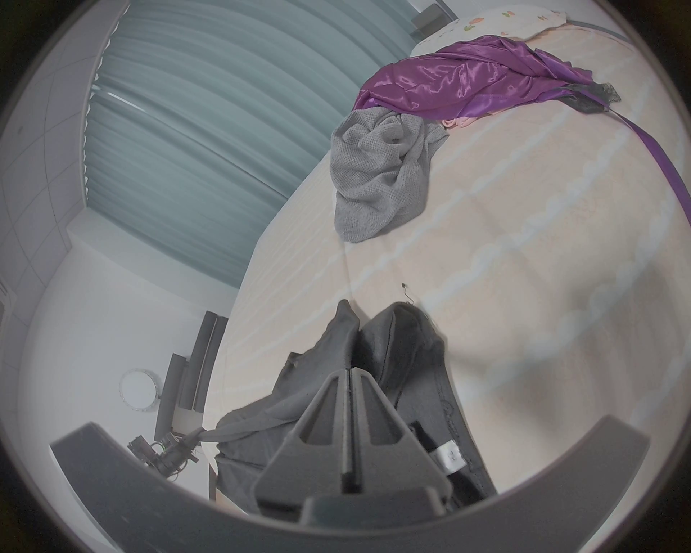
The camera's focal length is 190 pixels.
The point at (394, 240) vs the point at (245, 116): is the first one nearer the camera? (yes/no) yes
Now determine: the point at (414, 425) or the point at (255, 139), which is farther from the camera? That would be the point at (255, 139).
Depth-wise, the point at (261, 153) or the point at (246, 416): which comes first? I'd say the point at (246, 416).
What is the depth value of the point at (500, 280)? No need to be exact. The point at (500, 280) sits about 11 centimeters away.
